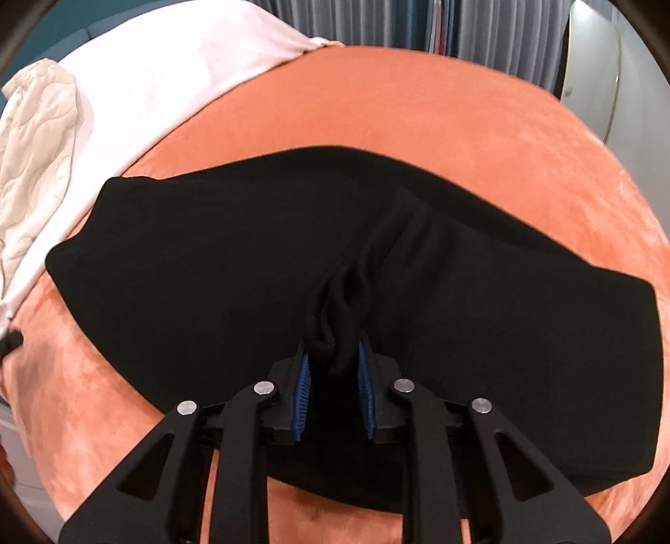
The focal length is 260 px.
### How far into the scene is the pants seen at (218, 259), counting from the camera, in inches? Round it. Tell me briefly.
The pants seen at (218, 259) sits 8in from the camera.

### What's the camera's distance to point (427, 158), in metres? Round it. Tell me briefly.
In this image, the depth of point (427, 158) is roughly 0.31m.

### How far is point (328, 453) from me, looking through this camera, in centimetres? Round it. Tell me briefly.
In this image, the depth of point (328, 453) is roughly 11cm.

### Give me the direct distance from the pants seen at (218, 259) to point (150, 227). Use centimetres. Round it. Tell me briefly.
The pants seen at (218, 259) and point (150, 227) are 12cm apart.

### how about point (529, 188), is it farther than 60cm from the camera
Nope.

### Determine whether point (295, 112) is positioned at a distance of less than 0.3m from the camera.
Nope.

